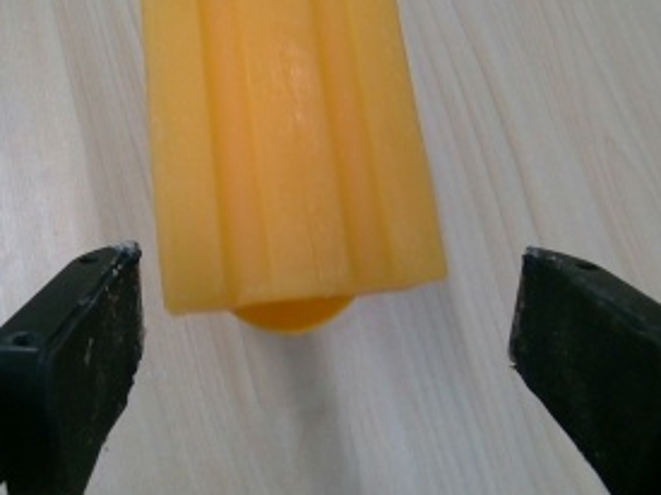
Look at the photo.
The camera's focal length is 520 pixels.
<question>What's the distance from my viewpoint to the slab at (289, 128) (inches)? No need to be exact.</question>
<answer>5 inches</answer>
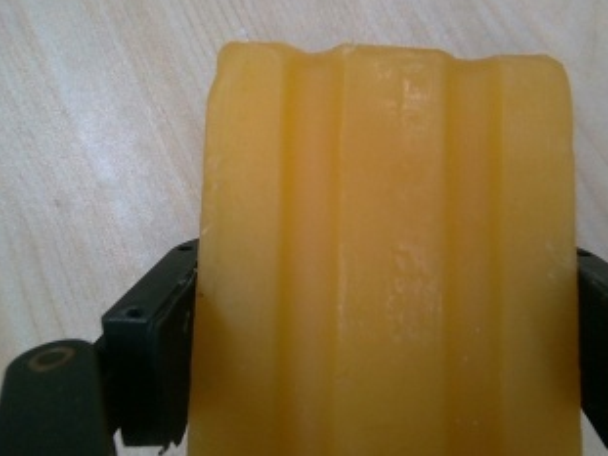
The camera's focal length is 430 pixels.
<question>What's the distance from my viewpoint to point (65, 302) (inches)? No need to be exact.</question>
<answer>4 inches</answer>
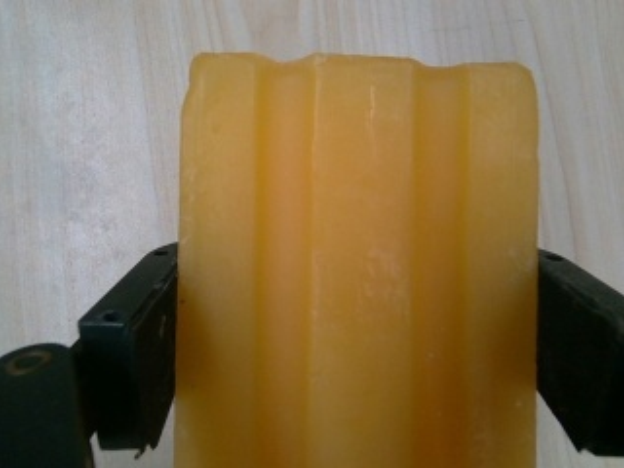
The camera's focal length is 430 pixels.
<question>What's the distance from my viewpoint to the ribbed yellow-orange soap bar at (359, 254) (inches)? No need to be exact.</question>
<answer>3 inches</answer>
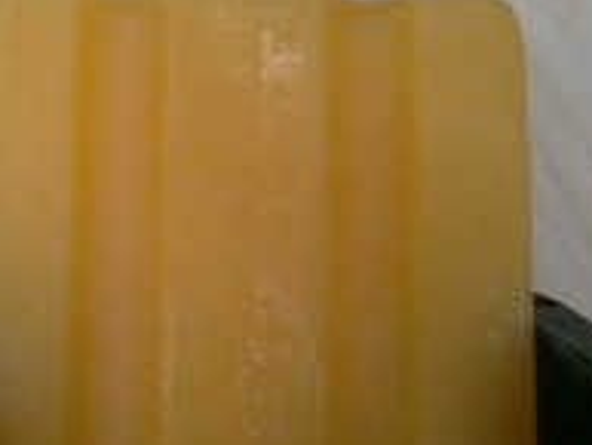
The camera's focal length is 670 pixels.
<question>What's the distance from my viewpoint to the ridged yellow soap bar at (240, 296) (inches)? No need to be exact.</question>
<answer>3 inches</answer>
